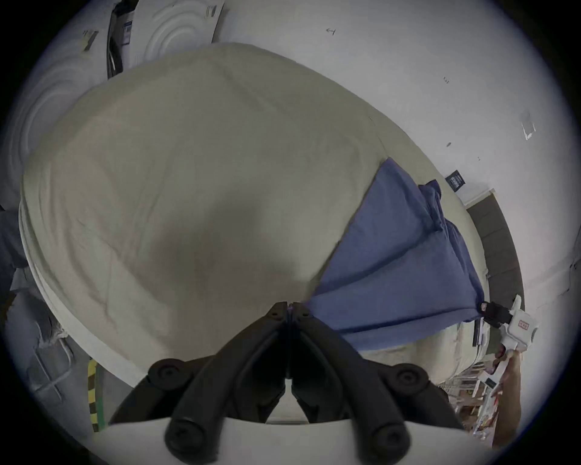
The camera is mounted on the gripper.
When point <352, 205> and point <374, 110> are compared by distance to the camera, the closer is point <352, 205>.
Point <198, 165> is at a depth of 17.4cm.
Point <329, 332> is at a depth of 7.5cm.
The camera depth at point <268, 326> is 8.1cm.
Point <235, 126> sits 21.7cm from the camera.
Relative to the camera, point <378, 224> sits at a depth of 25.0cm.
The actual distance between point <374, 110> and point <352, 205> is close to 82.0cm.
Point <235, 126> and point <198, 165> sit about 9.5cm from each other.
